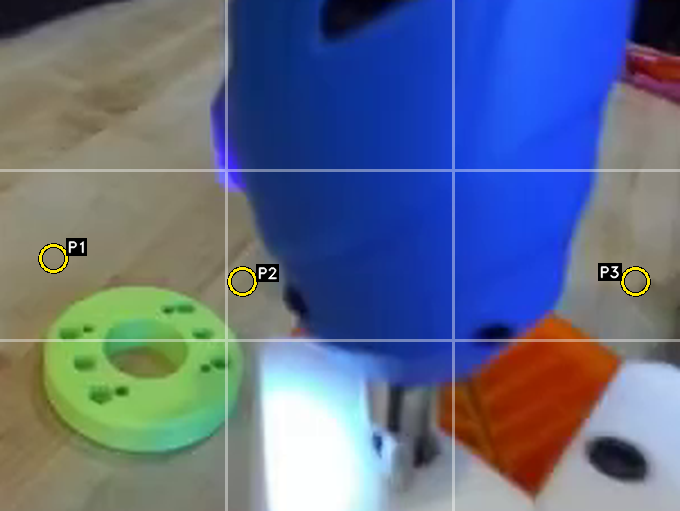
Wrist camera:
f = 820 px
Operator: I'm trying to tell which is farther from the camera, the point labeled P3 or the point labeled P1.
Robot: Between the point labeled P3 and the point labeled P1, the greater distance from the camera belongs to the point labeled P3.
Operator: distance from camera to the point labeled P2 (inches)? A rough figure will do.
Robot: Measured from the camera, the point labeled P2 is 18 in away.
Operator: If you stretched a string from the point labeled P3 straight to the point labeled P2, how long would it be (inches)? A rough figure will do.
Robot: The Euclidean distance from the point labeled P3 to the point labeled P2 measures 10 in.
